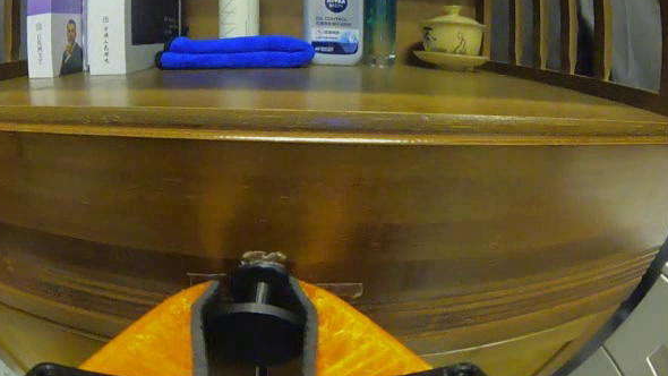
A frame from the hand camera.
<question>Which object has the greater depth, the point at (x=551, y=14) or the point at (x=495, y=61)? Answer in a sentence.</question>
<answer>The more distant is the point at (x=495, y=61).</answer>
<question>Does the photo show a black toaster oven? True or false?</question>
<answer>false</answer>
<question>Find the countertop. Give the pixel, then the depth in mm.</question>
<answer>(x=435, y=107), 156 millimeters</answer>
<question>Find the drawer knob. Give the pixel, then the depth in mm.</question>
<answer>(x=255, y=282), 144 millimeters</answer>
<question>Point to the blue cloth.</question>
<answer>(x=237, y=51)</answer>
